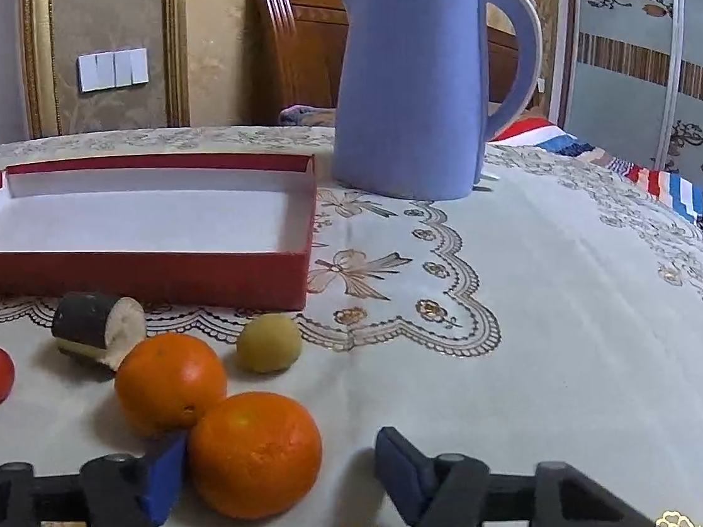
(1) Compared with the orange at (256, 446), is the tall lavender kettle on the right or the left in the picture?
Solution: right
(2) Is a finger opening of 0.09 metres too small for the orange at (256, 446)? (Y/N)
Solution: N.
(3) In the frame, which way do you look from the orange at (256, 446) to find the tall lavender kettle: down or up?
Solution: up
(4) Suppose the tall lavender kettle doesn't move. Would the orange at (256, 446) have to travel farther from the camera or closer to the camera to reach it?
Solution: farther
